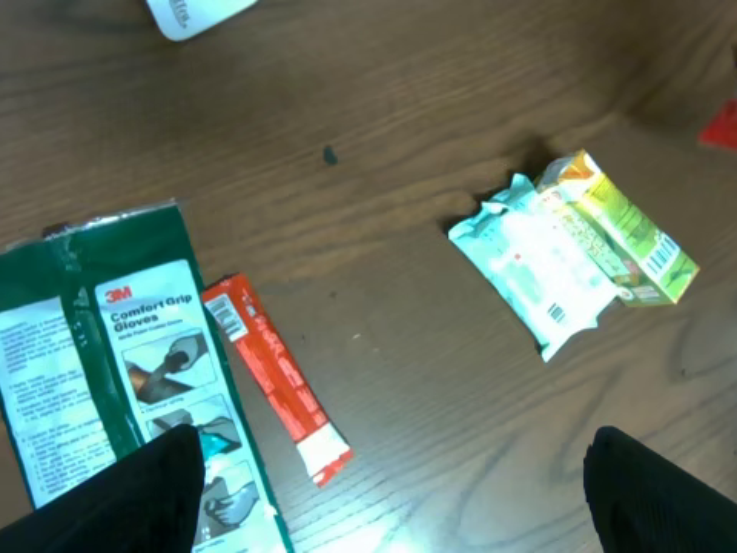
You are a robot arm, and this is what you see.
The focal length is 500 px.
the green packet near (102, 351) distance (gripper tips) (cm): 29.0
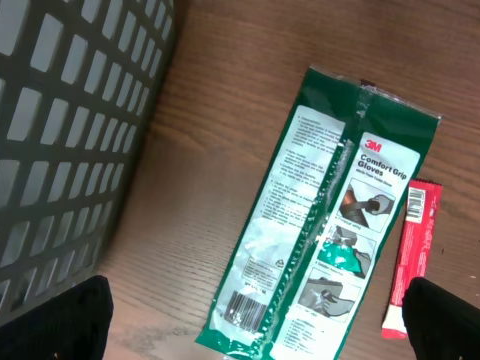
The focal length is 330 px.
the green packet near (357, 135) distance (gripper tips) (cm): 25.6
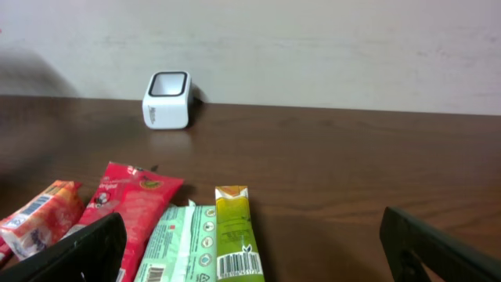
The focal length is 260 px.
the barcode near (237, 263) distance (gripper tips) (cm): 12.2
